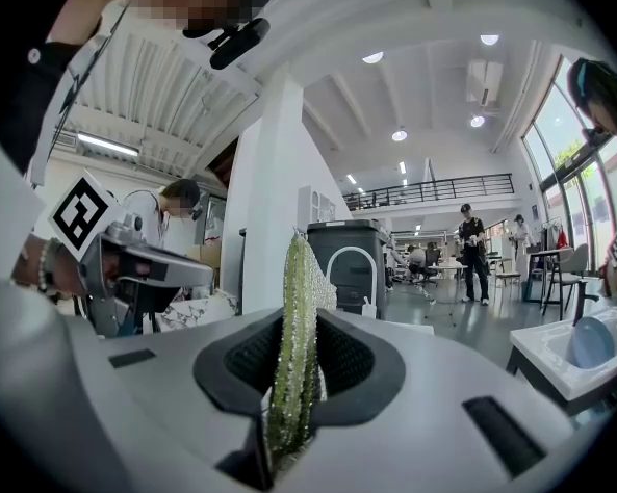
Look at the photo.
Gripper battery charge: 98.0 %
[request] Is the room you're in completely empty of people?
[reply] No, several people can be seen in the room.
[request] Please tell me whether the point at column 289, row 125 or the point at column 421, row 281 is farther from the camera.
[reply] The point at column 421, row 281 is the farther one.
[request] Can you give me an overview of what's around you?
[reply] I'm in a bright, white, high-ceilinged room with large windows on the right and a railed upper level at the back. A green, sparkly, textured item is between my gripper's jaws, and a white basin with a pale blue round dish is off to the right. Several people are around the room, with a dark bin, tables and chairs further back.
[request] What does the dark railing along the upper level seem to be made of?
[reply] Metal, by the look of it.
[request] From the camera's point of view, which is nearer: the point at column 217, row 315 or the scrubber @ column 297, row 327?
[reply] Looks like the scrubber @ column 297, row 327.
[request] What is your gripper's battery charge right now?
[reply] 98.0 %
[request] Next: depth of the point at column 237, row 111 minus depth of the point at column 378, row 286. Measure in m.
[reply] The point at column 237, row 111 is 0.438 m farther back.
